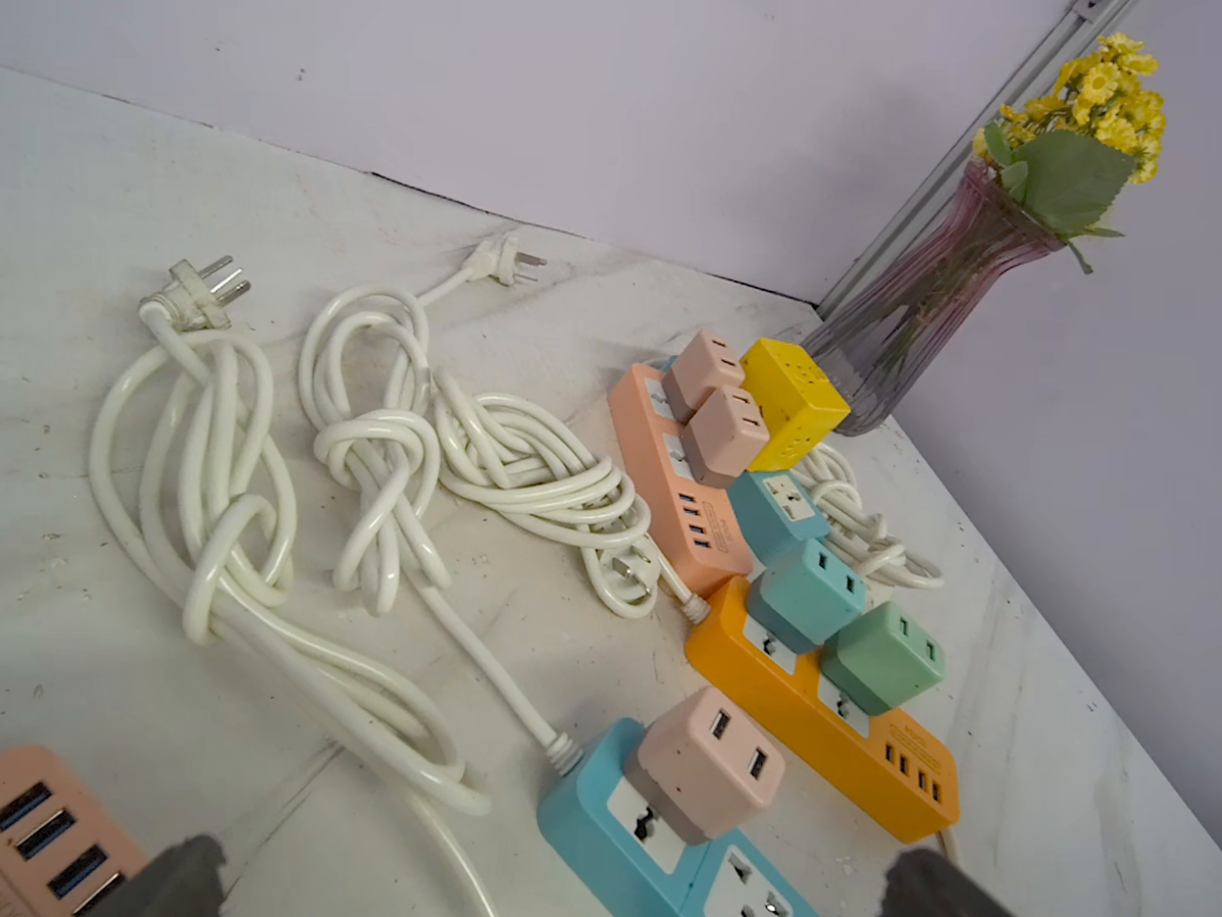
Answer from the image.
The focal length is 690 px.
How wide does the pale-pink plug @ column 705, row 765 measure?
About 5.0 centimetres
How much is the distance from the pale-pink plug @ column 705, row 765 to the blue strip @ column 719, row 911?
About 5.4 centimetres
